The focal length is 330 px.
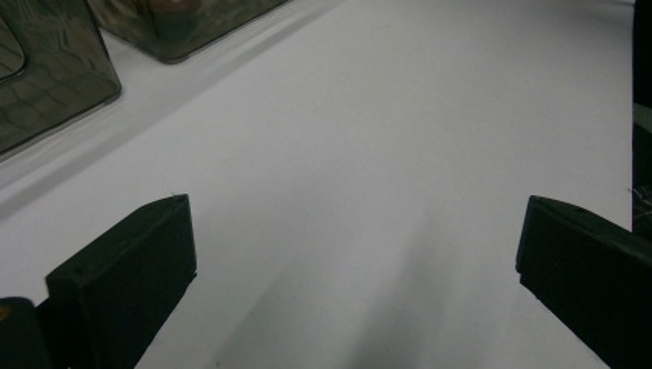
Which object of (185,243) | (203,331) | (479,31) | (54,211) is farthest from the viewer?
(479,31)

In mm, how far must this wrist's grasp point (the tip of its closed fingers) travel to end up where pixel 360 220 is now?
43

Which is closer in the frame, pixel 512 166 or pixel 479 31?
pixel 512 166

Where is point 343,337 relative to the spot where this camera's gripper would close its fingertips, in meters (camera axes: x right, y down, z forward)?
(-0.003, 0.049, 0.010)

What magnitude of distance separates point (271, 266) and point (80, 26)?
13.9 cm

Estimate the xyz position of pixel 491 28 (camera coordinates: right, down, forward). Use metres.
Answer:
(0.144, -0.137, 0.290)

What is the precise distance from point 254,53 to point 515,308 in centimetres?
20.9

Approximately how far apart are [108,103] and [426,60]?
20.9 centimetres

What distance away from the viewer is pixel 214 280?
0.13 m

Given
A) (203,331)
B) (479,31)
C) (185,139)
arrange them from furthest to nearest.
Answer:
(479,31) > (185,139) > (203,331)

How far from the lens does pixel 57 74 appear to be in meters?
0.15

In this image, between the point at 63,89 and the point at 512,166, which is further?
the point at 512,166

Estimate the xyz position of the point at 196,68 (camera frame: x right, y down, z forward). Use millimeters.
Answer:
(-82, -73, 209)

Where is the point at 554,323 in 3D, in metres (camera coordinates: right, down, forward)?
(0.093, 0.057, 0.135)

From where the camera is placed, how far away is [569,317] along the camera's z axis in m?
0.07

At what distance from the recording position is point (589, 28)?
0.31m

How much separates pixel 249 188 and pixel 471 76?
18.2 cm

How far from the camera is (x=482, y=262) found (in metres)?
0.15

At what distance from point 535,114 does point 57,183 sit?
274mm

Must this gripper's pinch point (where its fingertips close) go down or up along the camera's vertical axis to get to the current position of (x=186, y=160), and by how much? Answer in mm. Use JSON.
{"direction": "up", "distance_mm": 19}

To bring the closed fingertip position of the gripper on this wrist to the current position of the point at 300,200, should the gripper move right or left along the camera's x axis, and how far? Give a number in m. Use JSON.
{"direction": "left", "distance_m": 0.022}

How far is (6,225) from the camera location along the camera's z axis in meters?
0.13

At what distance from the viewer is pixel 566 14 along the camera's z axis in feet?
1.06

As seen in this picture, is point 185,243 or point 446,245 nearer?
point 185,243

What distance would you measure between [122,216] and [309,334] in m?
0.09

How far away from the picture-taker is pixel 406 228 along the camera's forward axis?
0.15 metres

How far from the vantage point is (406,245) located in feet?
0.49
